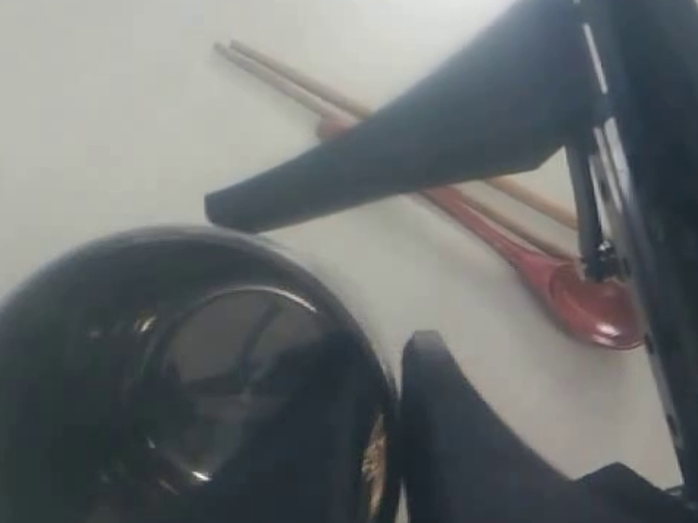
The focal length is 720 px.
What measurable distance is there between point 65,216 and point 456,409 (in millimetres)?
235

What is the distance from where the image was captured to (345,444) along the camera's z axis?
8.2 cm

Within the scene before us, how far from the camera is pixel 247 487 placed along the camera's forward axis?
7.2 centimetres

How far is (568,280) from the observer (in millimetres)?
300

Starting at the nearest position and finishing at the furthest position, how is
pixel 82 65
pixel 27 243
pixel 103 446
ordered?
pixel 103 446, pixel 27 243, pixel 82 65

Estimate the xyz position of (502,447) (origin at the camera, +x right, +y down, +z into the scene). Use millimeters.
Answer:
(17, 21, 82)

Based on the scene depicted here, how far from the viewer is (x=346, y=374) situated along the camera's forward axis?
100 mm

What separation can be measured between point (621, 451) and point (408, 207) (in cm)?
13.5

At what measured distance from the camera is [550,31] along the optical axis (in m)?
0.119

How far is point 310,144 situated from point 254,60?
2.09 inches

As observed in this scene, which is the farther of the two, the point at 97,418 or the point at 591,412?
the point at 591,412

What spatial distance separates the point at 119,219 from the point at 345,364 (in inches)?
8.36

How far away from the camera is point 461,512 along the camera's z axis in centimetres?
6.6

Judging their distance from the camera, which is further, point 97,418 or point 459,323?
point 459,323

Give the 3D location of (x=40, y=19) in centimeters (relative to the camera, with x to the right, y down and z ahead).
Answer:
(-13.8, -10.9, 32.8)

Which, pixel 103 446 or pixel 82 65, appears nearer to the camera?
pixel 103 446

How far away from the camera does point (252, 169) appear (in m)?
0.318

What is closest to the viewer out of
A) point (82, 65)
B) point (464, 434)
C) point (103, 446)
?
point (464, 434)

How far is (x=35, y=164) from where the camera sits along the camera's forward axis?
0.965ft

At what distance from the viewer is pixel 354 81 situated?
356 millimetres

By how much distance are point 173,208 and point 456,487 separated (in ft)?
0.808

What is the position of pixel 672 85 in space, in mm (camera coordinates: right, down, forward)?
(47, -25, 101)

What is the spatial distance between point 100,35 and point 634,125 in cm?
28.4
